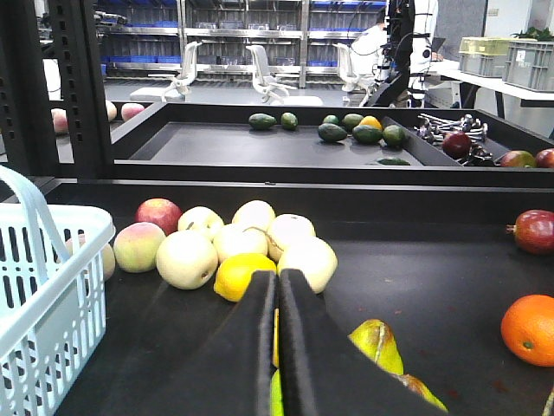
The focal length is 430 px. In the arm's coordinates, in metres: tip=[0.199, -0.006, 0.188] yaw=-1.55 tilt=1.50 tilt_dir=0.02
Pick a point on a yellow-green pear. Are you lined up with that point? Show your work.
Yellow-green pear: at (372, 337)
Going straight down, the gripper lands: below the image
Error right in the image ≈ 0.109 m
Error up in the image ≈ 0.215 m
Image right, in the arm's axes = (cos(yaw), sin(yaw)) = (cos(-1.55), sin(-1.55)) = (0.021, -1.000)
Image up, in the arm's axes = (-sin(yaw), cos(yaw)) = (1.000, 0.021)
Move = error right × image right + error up × image up = 0.109 × (0.021, -1.000) + 0.215 × (1.000, 0.021) = (0.217, -0.104) m
Target = tip + move = (0.199, -0.006) + (0.217, -0.104) = (0.416, -0.110) m
Length of the move = √(0.217² + (-0.104)²) = 0.241 m
Lined up (within 0.02 m)? 0.241 ≥ 0.02, so no
